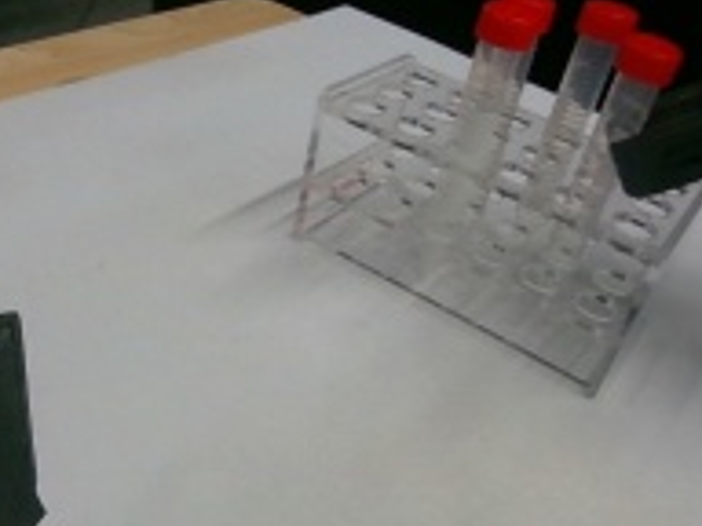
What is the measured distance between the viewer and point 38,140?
406mm

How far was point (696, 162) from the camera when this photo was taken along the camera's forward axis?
0.976 ft

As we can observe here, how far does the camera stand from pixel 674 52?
29.6 centimetres

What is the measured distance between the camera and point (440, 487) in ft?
0.889

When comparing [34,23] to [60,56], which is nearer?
[60,56]

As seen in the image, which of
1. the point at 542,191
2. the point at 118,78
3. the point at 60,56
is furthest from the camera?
the point at 60,56

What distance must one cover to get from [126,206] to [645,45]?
231mm

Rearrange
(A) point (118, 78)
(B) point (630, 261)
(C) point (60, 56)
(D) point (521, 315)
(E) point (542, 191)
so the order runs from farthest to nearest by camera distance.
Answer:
(C) point (60, 56)
(A) point (118, 78)
(D) point (521, 315)
(E) point (542, 191)
(B) point (630, 261)

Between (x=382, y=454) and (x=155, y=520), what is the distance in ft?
0.272

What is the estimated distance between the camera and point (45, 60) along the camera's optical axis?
528 mm

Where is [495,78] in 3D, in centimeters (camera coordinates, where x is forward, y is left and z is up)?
(30.5, -5.4, 6.8)

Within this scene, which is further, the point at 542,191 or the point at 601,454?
the point at 542,191

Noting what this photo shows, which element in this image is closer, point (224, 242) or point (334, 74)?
point (224, 242)

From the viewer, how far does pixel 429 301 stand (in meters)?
0.358

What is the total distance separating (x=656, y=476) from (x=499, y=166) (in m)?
0.134

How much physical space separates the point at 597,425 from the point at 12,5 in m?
2.186

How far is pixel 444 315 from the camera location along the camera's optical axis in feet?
1.156

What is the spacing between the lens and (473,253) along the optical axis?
344mm

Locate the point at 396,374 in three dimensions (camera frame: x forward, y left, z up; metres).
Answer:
(0.315, -0.018, -0.045)

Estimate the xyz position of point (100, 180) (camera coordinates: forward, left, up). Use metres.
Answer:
(0.388, 0.123, 0.040)

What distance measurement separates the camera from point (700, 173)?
299 mm

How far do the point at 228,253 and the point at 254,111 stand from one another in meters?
0.148
